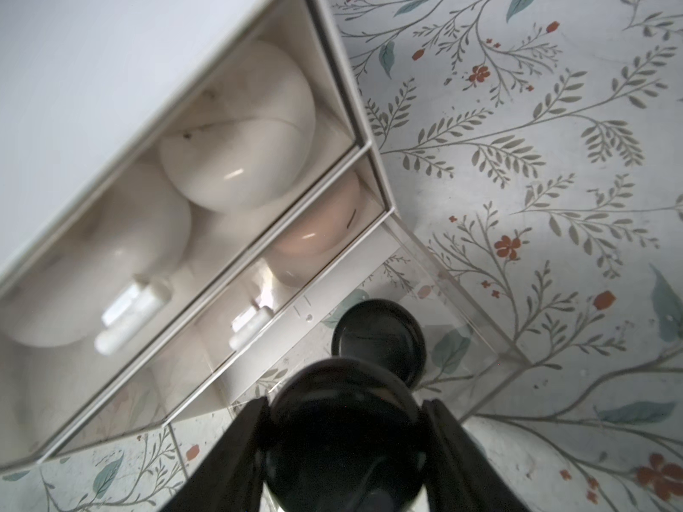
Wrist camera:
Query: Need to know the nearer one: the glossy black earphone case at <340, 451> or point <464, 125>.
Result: the glossy black earphone case at <340, 451>
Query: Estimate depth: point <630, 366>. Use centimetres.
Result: approx. 13.0 centimetres
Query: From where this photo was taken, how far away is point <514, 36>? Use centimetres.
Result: approx. 19.0 centimetres
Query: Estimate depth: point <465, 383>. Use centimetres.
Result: approx. 14.9 centimetres
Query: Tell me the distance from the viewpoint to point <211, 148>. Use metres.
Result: approx. 0.077 metres
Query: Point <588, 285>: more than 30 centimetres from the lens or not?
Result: nope
